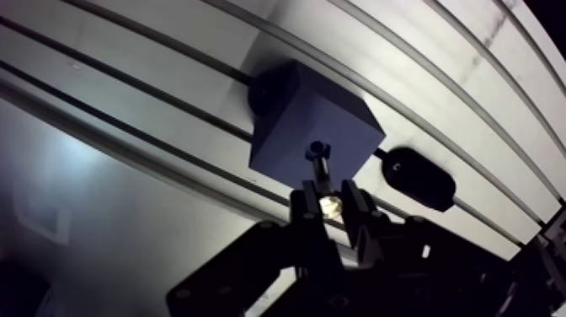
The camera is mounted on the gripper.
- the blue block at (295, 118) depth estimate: 9 in
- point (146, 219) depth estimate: 14 in
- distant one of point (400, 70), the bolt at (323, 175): point (400, 70)
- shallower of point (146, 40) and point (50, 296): point (146, 40)
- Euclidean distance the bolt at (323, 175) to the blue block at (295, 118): 2 in
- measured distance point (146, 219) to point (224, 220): 4 in
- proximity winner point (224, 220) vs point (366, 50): point (366, 50)
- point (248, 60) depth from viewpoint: 10 in
